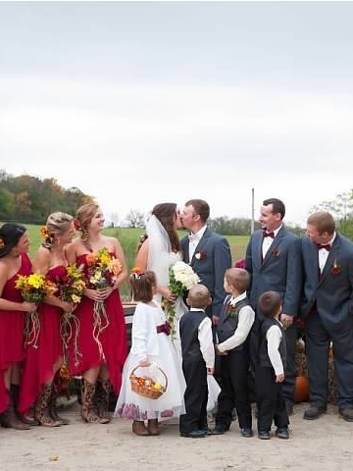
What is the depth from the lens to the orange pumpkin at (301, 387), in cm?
934.4
